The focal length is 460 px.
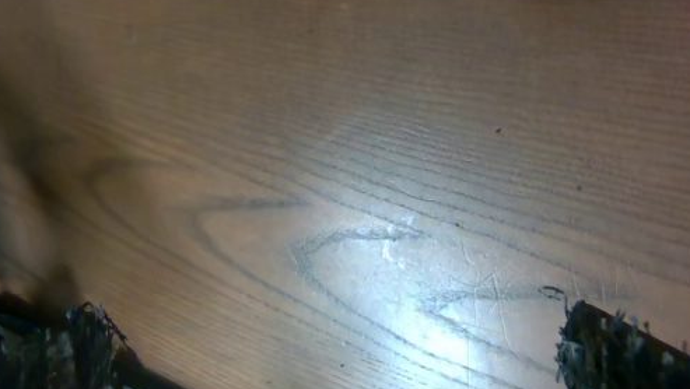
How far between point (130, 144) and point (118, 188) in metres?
0.042

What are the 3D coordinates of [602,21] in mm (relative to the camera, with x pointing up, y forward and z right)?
(85, 226, 127)

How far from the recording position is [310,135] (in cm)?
29.6

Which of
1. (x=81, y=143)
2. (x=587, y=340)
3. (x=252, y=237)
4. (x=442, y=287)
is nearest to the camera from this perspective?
(x=587, y=340)

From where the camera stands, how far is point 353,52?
0.900ft

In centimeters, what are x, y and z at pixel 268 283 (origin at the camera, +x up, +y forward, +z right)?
(-6.6, 33.6, -5.7)

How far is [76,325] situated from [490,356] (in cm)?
25.8

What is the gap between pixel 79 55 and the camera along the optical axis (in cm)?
35.4

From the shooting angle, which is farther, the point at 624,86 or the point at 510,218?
the point at 510,218

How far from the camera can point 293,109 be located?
297mm

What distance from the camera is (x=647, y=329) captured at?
0.251m

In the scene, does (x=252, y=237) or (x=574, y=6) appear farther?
(x=252, y=237)

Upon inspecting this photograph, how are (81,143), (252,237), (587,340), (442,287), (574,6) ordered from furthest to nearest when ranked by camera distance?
(81,143) → (252,237) → (442,287) → (574,6) → (587,340)

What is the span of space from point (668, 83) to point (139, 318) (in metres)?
0.414

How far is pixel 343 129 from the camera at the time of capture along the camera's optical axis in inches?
11.32

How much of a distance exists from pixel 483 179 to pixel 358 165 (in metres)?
0.075

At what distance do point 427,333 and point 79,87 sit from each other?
1.088 ft

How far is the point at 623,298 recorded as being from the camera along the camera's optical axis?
25.2cm

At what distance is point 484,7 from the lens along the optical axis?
24.3cm

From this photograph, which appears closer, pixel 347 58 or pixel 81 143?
pixel 347 58

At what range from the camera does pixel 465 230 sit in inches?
10.80

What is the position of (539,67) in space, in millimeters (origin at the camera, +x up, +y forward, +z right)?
(67, 241, 102)

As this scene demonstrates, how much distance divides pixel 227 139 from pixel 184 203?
0.068 meters
